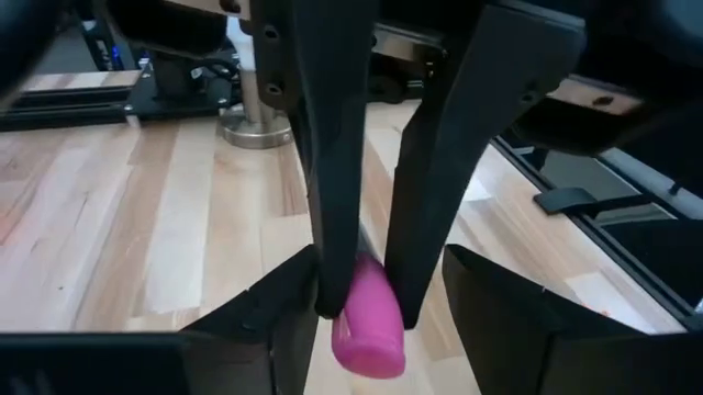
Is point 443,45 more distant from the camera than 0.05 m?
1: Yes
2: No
1
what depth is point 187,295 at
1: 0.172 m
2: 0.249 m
2
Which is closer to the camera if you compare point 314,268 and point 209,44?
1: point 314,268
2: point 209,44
1
